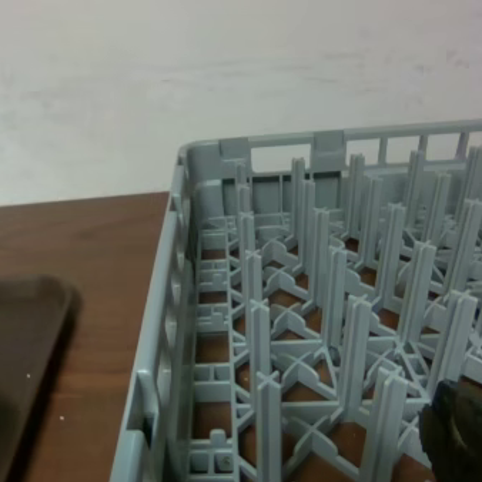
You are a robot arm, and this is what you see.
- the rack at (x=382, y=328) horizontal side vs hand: right
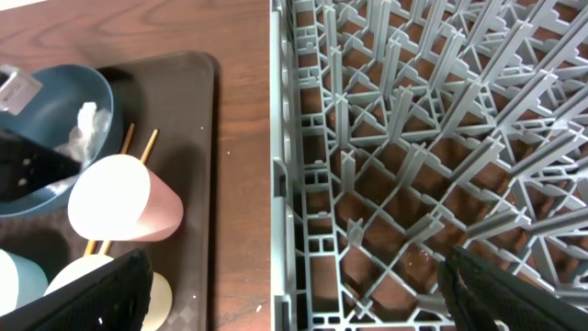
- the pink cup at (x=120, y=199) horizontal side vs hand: left
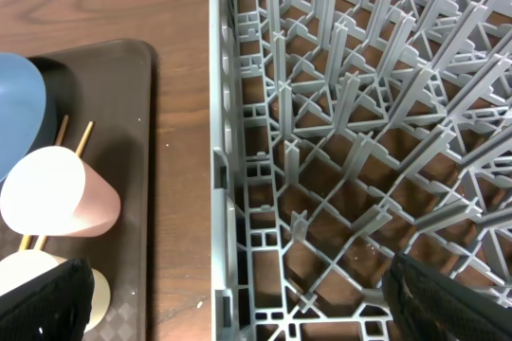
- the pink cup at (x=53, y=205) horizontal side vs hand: left
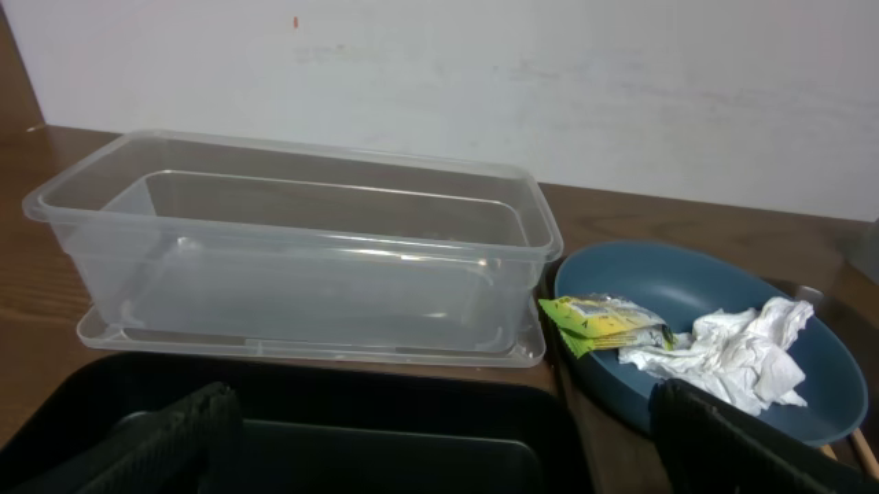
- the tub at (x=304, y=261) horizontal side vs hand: left
